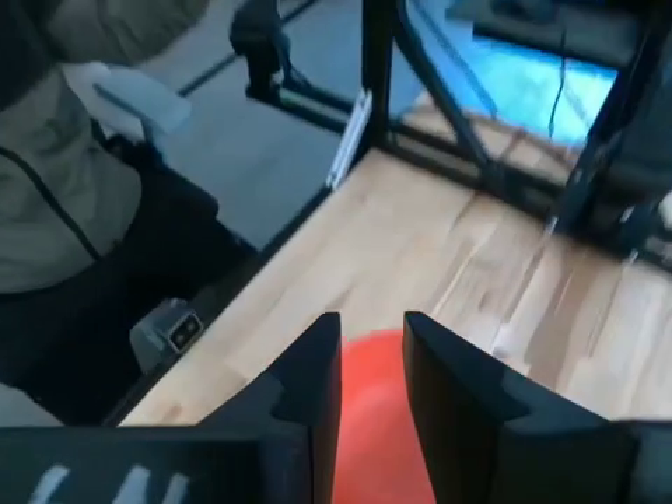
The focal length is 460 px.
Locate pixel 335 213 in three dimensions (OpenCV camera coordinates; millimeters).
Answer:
(-1, -58, 687)

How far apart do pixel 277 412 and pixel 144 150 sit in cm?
115.7

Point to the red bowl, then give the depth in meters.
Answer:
(370,408), 0.344 meters

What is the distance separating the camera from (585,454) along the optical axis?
4.1 centimetres

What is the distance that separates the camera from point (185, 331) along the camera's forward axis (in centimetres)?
54.3

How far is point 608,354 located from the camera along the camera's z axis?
1.764ft

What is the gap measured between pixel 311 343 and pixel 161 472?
0.052 meters

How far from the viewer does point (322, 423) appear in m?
0.069

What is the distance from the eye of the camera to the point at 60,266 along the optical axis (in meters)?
0.794

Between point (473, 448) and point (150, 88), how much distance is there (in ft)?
3.643

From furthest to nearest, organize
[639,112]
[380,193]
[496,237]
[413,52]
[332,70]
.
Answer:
[332,70]
[380,193]
[496,237]
[413,52]
[639,112]

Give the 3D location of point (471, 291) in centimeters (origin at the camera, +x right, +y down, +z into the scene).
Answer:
(17.8, 5.2, 59.7)

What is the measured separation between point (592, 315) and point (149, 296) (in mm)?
764

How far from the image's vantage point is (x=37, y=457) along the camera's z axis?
1.36 inches

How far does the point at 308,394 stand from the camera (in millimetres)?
66

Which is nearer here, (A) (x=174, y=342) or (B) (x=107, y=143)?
(A) (x=174, y=342)

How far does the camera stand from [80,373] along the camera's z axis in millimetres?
775

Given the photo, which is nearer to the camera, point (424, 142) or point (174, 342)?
point (174, 342)

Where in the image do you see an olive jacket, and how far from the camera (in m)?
[4, 184], 0.688 m
